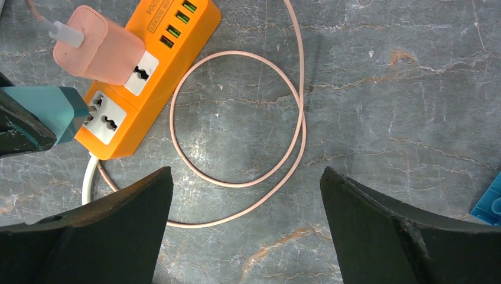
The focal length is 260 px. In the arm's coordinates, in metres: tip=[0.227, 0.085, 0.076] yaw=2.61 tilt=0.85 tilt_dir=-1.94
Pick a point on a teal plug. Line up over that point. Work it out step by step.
Teal plug: at (56, 103)
Going straight down, the gripper lands at: (262, 158)
Error right in the picture ≈ -0.129 m
Error up in the picture ≈ 0.042 m
Picture right, in the arm's axes = (cos(yaw), sin(yaw)) = (cos(2.61), sin(2.61)) = (-0.862, 0.507)
Picture up, in the arm's axes = (-sin(yaw), cos(yaw)) = (-0.507, -0.862)
Move = error right · picture right + error up · picture up = -0.129 · (-0.862, 0.507) + 0.042 · (-0.507, -0.862) = (0.090, -0.102) m
Goal = tip + move = (0.227, 0.085) + (0.090, -0.102) = (0.317, -0.017) m
Length of the move = √(0.090² + (-0.102)²) = 0.136 m
Lined up to begin with (within 0.02 m)? 0.136 ≥ 0.02, so no
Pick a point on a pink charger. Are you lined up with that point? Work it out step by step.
Pink charger: at (103, 60)
Going straight down, the gripper lands at: (262, 158)
Error right in the picture ≈ -0.098 m
Error up in the picture ≈ 0.070 m
Picture right, in the arm's axes = (cos(yaw), sin(yaw)) = (cos(2.61), sin(2.61)) = (-0.862, 0.507)
Picture up, in the arm's axes = (-sin(yaw), cos(yaw)) = (-0.507, -0.862)
Move = error right · picture right + error up · picture up = -0.098 · (-0.862, 0.507) + 0.070 · (-0.507, -0.862) = (0.049, -0.110) m
Goal = tip + move = (0.227, 0.085) + (0.049, -0.110) = (0.276, -0.025) m
Length of the move = √(0.049² + (-0.110)²) = 0.120 m
Lined up (within 0.02 m)? 0.120 ≥ 0.02, so no
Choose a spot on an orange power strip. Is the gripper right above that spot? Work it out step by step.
Orange power strip: at (174, 23)
Going straight down, the gripper lands at: (262, 158)
Error right in the picture ≈ -0.062 m
Error up in the picture ≈ 0.104 m
Picture right, in the arm's axes = (cos(yaw), sin(yaw)) = (cos(2.61), sin(2.61)) = (-0.862, 0.507)
Picture up, in the arm's axes = (-sin(yaw), cos(yaw)) = (-0.507, -0.862)
Move = error right · picture right + error up · picture up = -0.062 · (-0.862, 0.507) + 0.104 · (-0.507, -0.862) = (0.001, -0.121) m
Goal = tip + move = (0.227, 0.085) + (0.001, -0.121) = (0.228, -0.036) m
Length of the move = √(0.001² + (-0.121)²) = 0.121 m
Lined up (within 0.02 m)? 0.121 ≥ 0.02, so no
